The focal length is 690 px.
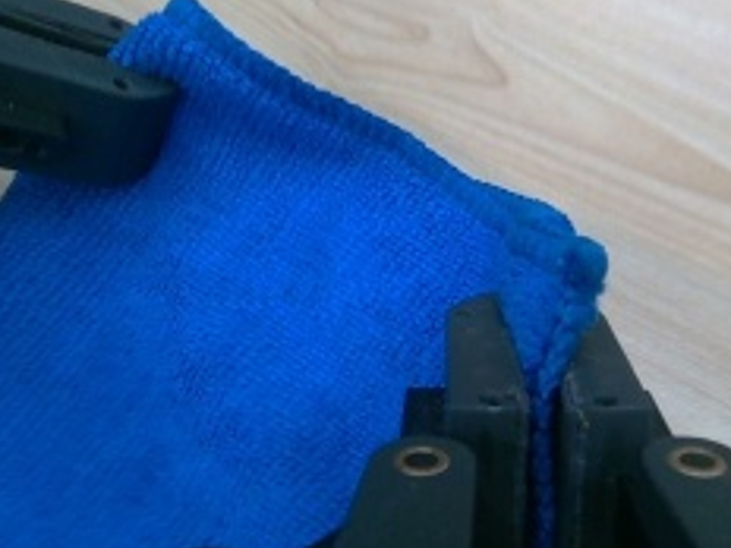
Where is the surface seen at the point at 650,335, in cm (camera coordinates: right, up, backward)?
(5.7, -1.2, -13.1)

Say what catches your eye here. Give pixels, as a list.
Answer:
- hem (540, 395)

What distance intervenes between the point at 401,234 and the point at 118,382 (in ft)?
0.198

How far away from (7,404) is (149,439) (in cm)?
2.9

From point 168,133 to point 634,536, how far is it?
0.370ft

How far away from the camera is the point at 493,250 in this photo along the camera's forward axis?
0.370 ft

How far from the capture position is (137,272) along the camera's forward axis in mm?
144

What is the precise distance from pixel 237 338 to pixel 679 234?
93 millimetres

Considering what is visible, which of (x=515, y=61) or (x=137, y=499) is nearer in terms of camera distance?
(x=137, y=499)

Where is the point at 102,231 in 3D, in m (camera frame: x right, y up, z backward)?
(-0.052, 0.008, -0.147)

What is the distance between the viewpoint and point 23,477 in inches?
4.99

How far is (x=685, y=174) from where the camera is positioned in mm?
146

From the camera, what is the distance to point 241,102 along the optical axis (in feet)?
0.438

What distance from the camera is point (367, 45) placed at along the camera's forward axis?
0.181 metres

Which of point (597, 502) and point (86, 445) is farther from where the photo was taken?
point (86, 445)

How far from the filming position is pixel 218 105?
135 millimetres

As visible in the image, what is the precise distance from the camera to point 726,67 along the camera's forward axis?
157 mm

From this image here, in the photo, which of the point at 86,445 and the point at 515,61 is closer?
the point at 86,445
